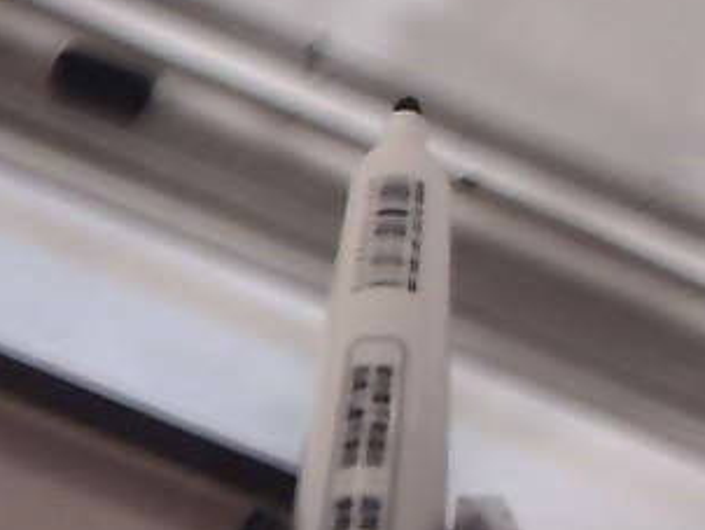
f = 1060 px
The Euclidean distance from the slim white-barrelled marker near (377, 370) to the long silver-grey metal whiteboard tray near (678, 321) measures 30.6 cm.
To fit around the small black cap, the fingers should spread 2.1 cm.
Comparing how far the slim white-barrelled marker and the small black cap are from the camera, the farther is the small black cap.
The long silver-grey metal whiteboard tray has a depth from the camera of 39.9 cm.
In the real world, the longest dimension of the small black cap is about 3.6 cm.
